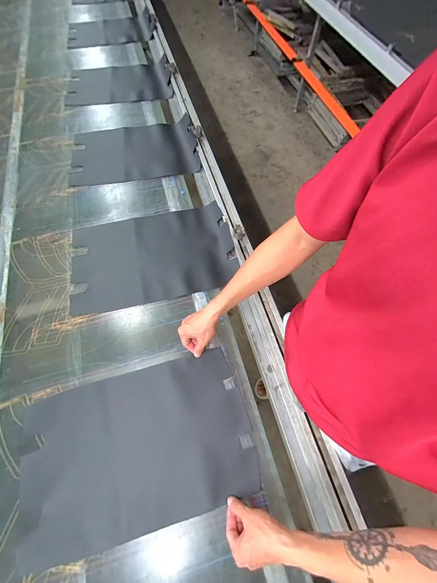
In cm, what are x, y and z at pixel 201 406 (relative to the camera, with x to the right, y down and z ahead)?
(-4.0, 27.1, 56.1)

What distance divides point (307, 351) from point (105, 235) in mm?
702

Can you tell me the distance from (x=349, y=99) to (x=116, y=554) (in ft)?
9.287

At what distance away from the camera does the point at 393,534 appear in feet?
1.014

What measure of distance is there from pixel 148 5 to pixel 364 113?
1.759 metres

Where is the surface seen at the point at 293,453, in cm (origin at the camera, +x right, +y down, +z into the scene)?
(16.6, 35.8, 52.4)

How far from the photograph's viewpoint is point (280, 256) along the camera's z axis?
45.1 cm

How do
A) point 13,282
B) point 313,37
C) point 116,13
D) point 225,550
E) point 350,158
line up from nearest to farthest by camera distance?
point 350,158 < point 225,550 < point 13,282 < point 116,13 < point 313,37

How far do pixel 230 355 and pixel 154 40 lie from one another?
1.693m

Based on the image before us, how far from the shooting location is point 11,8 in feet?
4.874

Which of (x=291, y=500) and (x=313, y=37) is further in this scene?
(x=313, y=37)

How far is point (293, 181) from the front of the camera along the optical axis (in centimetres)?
191.8

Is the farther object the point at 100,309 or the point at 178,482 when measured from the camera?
the point at 100,309

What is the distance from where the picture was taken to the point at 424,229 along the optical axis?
19.1 cm

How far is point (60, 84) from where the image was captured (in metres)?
1.108

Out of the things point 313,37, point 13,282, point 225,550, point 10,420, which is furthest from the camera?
point 313,37

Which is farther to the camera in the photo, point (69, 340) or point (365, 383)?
point (69, 340)

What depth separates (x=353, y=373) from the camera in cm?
29.2

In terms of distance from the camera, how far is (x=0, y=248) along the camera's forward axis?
749 millimetres

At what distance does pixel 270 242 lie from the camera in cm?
45.6

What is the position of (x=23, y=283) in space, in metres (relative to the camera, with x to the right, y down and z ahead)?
(-0.568, -0.023, 0.701)

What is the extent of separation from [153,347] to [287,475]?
39.72 inches

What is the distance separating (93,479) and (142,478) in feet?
0.337
